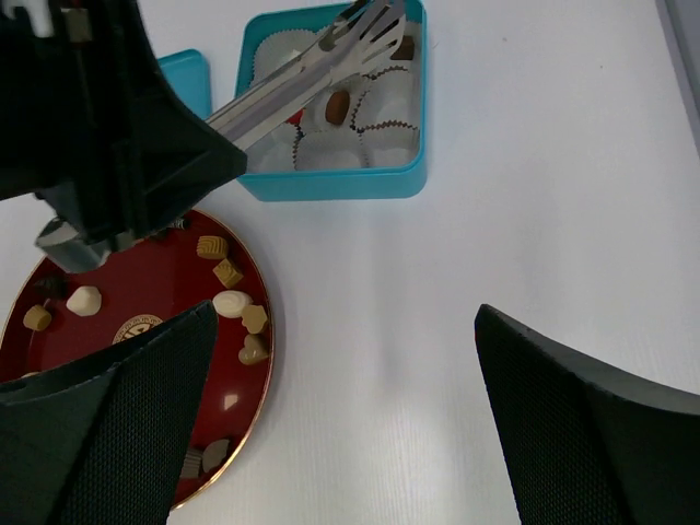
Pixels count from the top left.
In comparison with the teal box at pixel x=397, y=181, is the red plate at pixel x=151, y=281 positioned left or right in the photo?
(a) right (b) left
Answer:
(b)
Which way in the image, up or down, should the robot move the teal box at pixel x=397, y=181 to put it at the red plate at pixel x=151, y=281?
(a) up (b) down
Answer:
(b)
